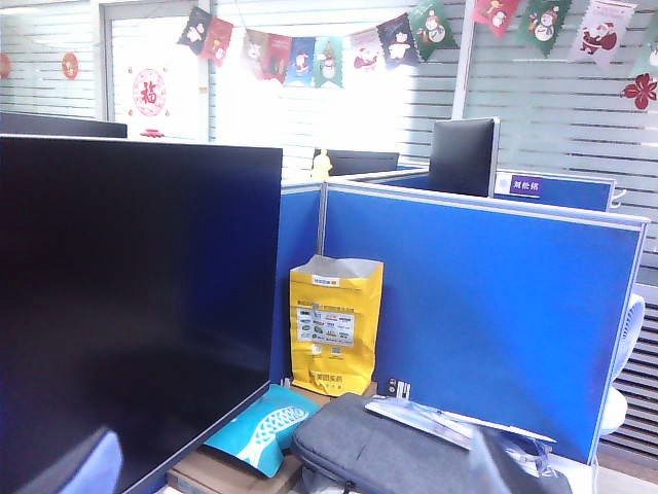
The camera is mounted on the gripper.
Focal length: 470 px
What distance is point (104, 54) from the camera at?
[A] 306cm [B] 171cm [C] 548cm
A
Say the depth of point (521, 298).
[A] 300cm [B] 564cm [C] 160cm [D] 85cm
D
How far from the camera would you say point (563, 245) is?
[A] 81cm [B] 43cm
A
